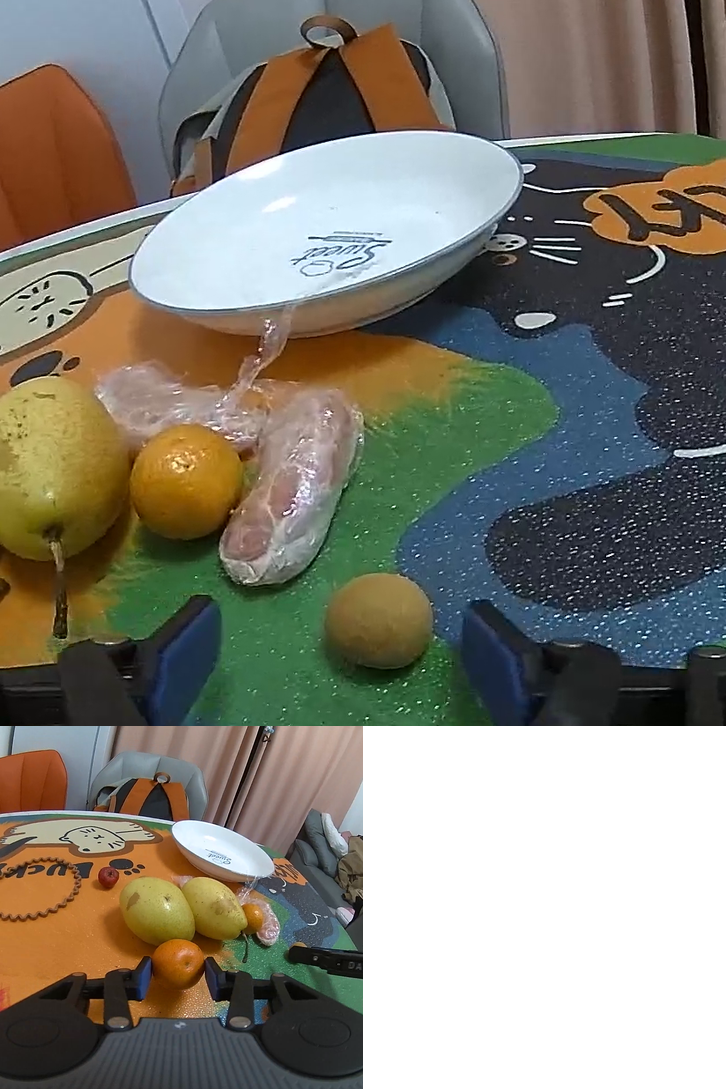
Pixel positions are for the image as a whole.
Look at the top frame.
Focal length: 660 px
Jaw opening for the small brown round fruit near 380,620?
My estimate is 2.9 cm.
